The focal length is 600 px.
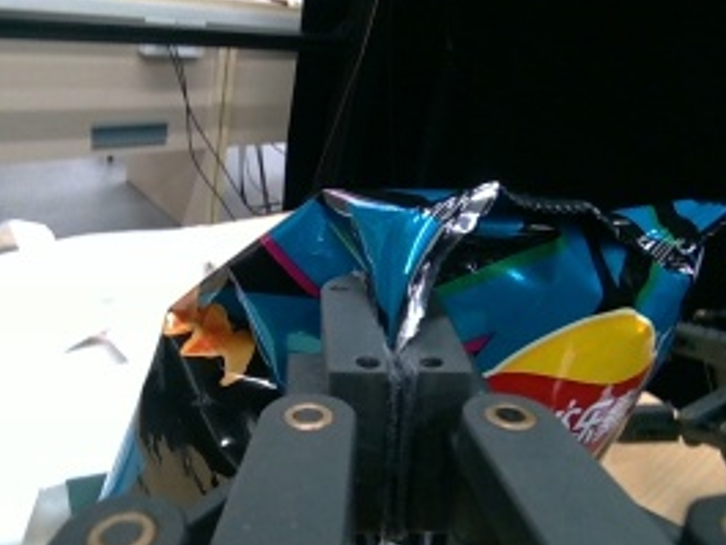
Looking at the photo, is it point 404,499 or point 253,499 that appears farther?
point 404,499

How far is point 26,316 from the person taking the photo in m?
0.391

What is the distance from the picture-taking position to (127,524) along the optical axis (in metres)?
0.055

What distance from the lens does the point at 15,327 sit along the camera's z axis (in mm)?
385

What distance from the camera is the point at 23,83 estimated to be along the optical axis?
4.373 ft

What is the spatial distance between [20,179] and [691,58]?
2036 millimetres

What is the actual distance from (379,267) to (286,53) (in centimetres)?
180.6

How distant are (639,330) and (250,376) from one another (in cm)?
8.4

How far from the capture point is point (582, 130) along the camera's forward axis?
1.237 m

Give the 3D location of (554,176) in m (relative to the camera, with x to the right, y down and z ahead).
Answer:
(0.401, -0.202, 1.301)

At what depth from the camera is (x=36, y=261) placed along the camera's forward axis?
0.396m

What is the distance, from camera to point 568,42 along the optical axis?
1.228m

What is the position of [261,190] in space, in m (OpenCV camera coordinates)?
(-0.348, -0.279, 2.012)

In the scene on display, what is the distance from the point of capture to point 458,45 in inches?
56.27

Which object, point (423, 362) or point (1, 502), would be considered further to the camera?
point (1, 502)

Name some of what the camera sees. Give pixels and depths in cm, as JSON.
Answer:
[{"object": "bag", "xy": [535, 299], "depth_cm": 12.4}]

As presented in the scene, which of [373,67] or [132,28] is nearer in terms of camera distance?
[132,28]

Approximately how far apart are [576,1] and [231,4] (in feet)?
2.647
